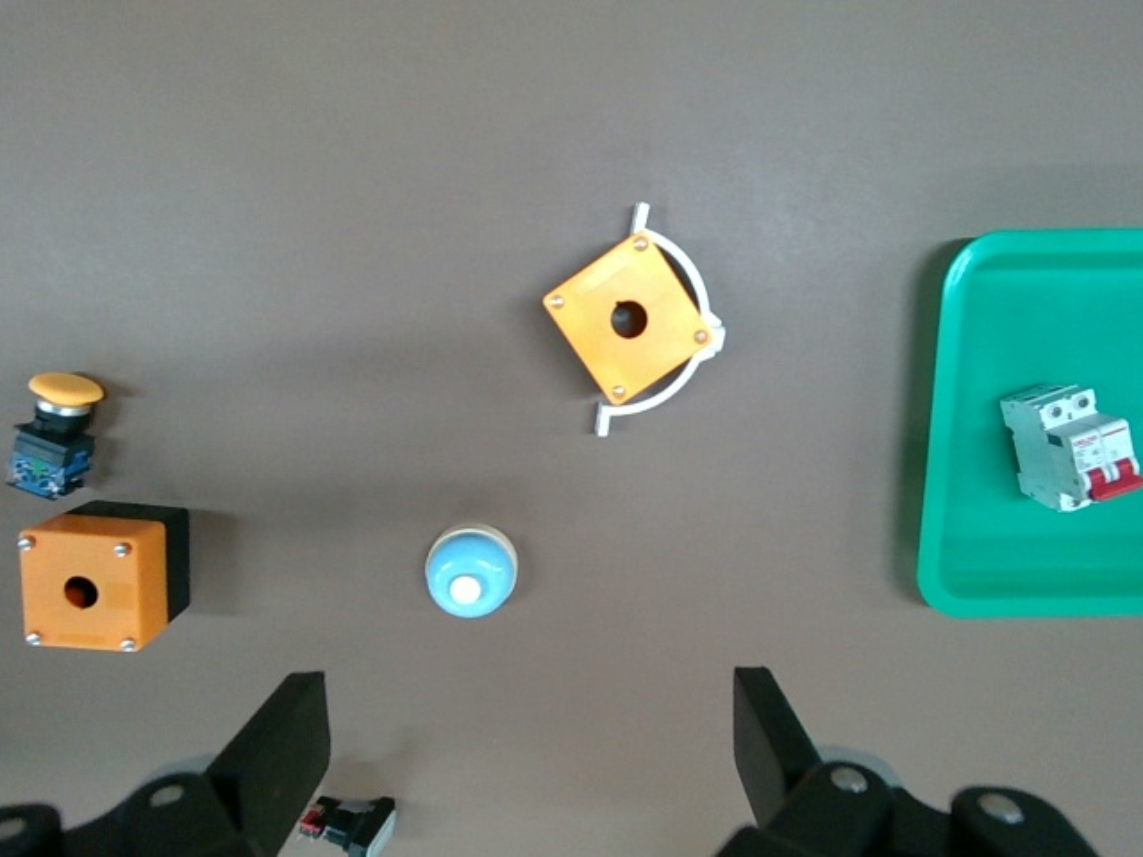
If this camera image were flipped horizontally once, which side of the circuit breaker would the blue dome be on: left or right?
right

On the horizontal interval spanning the centers of the blue dome and the circuit breaker, which end, left or right, is the circuit breaker at?
right

